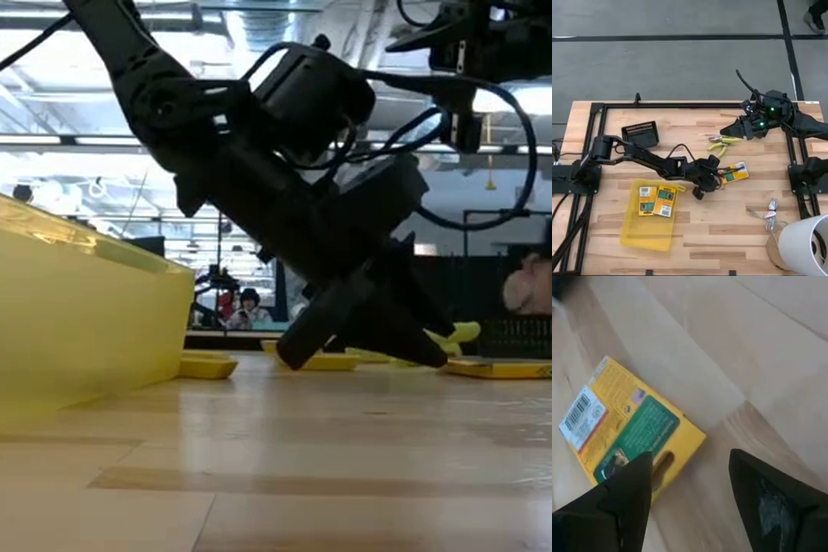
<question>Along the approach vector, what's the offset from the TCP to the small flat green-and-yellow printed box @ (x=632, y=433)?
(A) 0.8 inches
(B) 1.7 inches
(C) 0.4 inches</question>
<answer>B</answer>
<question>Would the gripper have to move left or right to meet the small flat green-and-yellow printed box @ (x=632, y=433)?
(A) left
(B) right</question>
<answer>A</answer>
